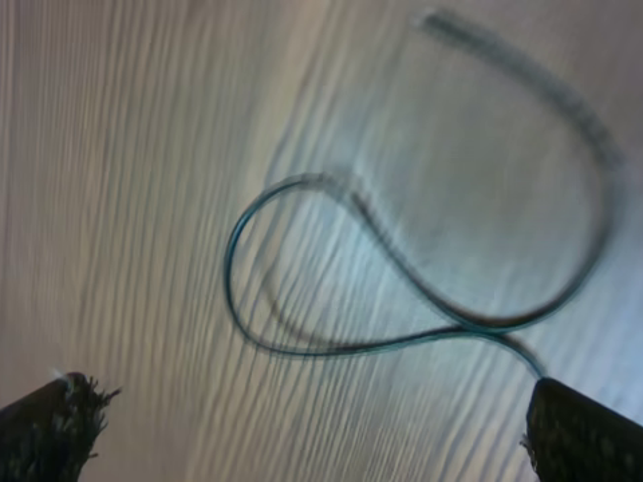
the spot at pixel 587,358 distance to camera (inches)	9.3
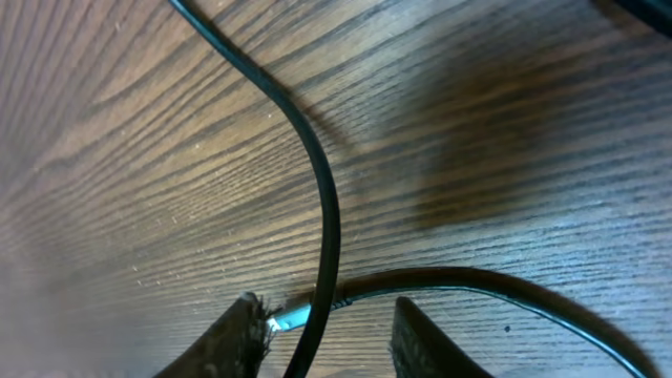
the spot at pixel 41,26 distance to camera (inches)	6.2
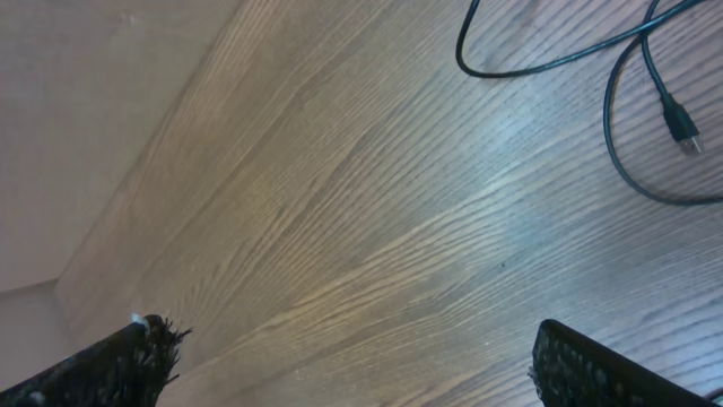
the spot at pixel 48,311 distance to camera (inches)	37.4
